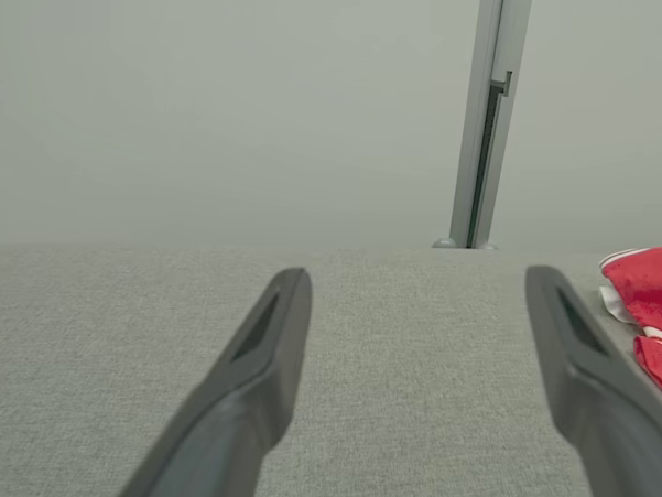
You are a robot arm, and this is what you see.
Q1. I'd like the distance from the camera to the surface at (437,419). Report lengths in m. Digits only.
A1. 0.286

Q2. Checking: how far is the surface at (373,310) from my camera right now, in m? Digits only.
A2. 0.390

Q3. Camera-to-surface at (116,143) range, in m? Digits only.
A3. 0.780

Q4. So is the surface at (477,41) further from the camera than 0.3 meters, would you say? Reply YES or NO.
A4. YES

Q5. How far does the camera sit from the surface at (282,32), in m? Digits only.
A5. 0.710

